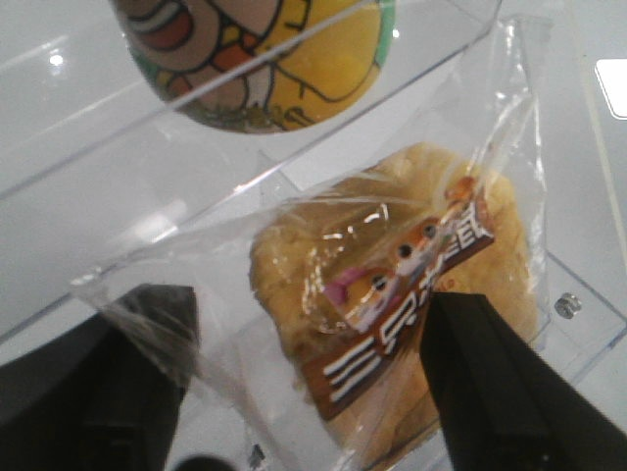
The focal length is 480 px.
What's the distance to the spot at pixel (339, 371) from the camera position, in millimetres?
Looks like 101 mm.
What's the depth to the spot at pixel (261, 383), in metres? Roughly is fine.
Approximately 0.15 m.
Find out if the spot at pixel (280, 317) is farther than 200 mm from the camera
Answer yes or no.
No
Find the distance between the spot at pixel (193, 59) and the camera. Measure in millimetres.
It's about 117 mm away.
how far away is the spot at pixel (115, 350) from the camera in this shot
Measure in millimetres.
Close to 87 mm.
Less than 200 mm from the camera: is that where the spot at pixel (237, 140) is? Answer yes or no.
No
